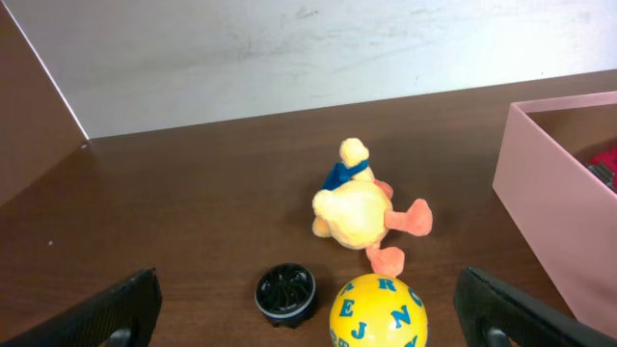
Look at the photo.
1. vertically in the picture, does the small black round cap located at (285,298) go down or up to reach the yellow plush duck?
up
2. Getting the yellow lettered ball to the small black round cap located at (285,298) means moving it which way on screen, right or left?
left
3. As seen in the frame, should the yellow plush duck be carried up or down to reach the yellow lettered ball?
down
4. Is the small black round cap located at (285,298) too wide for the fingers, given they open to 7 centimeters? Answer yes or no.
no
